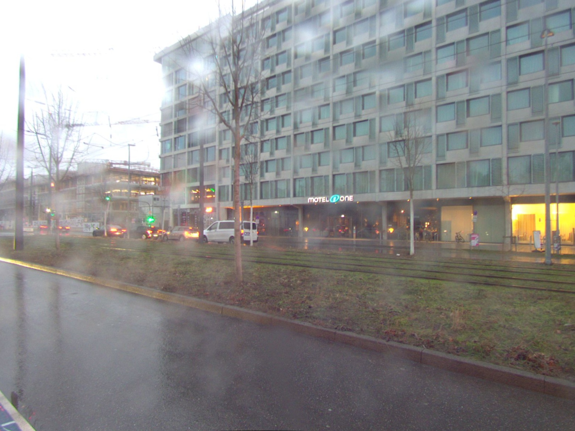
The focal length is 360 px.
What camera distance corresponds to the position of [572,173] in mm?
30020

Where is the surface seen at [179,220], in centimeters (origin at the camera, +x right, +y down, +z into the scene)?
(-1817, 79, 5921)

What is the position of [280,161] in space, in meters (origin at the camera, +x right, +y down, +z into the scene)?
(-1.02, -7.00, 47.66)

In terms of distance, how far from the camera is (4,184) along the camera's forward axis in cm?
2020

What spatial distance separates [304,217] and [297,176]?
5.64 meters

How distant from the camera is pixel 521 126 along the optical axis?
32105 millimetres

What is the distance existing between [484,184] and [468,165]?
2.15 metres

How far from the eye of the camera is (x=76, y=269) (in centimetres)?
964

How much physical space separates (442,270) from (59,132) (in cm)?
1466

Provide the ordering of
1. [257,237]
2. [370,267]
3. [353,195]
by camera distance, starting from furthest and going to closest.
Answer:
[353,195] → [257,237] → [370,267]

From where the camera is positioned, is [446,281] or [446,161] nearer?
[446,281]

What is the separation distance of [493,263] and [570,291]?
230 inches

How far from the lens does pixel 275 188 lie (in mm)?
48312

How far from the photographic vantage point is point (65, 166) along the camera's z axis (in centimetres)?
1416

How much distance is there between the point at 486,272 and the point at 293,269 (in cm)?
515

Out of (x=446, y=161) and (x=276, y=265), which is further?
(x=446, y=161)

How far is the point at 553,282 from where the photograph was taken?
8.45m

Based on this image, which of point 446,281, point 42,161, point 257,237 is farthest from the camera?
point 257,237

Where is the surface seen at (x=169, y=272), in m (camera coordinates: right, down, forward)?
(-3.13, 1.48, 9.33)

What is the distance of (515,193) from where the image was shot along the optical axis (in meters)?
31.9

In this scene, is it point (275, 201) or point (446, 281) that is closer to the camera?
point (446, 281)

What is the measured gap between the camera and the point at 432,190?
1413 inches

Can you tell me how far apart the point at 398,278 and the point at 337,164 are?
1366 inches
